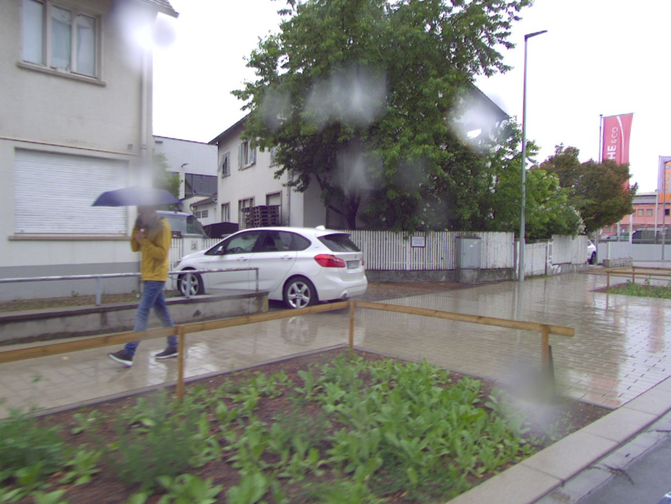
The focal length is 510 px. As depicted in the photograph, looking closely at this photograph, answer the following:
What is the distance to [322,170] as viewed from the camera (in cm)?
1662

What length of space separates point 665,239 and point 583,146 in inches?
1490

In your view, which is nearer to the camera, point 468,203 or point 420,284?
point 420,284

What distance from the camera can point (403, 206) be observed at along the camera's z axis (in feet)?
54.3

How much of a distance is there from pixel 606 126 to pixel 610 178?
776 centimetres

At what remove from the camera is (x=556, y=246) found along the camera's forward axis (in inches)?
859

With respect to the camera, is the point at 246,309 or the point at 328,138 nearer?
the point at 246,309

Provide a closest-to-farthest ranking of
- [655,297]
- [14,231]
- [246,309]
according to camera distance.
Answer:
1. [246,309]
2. [14,231]
3. [655,297]

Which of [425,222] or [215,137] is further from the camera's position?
[215,137]

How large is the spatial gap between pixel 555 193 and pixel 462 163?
8.52 m

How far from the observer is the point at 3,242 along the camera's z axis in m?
9.09

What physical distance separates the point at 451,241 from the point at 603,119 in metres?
18.7

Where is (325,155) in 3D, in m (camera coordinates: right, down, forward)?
(-0.36, -3.02, 16.78)

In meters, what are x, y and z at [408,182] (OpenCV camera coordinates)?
(2.09, -1.98, 15.32)

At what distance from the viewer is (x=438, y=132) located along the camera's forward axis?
14816 mm

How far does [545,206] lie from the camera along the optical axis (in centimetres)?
1934

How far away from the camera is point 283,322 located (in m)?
8.02

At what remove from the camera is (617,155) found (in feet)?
80.6

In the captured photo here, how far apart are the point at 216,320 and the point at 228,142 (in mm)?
22048

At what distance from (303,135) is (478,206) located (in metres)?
6.17

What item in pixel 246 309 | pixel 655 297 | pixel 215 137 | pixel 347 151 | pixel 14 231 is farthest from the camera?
pixel 215 137

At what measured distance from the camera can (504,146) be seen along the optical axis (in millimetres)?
17357

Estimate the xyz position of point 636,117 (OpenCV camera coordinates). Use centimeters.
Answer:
(1572, -686, 2920)
